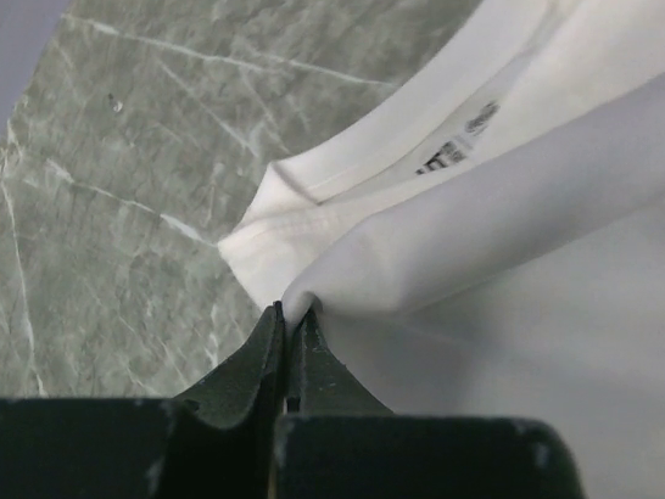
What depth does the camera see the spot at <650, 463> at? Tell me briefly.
The spot at <650, 463> sits about 16.4 cm away.
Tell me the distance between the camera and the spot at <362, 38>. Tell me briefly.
Close to 24.8 cm.
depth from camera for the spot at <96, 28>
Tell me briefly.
31.8 cm, roughly.
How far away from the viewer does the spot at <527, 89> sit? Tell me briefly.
The camera is 21.2 cm from the spot at <527, 89>.
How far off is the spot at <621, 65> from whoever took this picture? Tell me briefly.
20.0 cm.
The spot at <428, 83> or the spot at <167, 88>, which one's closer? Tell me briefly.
The spot at <428, 83> is nearer.
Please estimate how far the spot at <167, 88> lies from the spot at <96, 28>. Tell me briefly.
roughly 8.3 cm
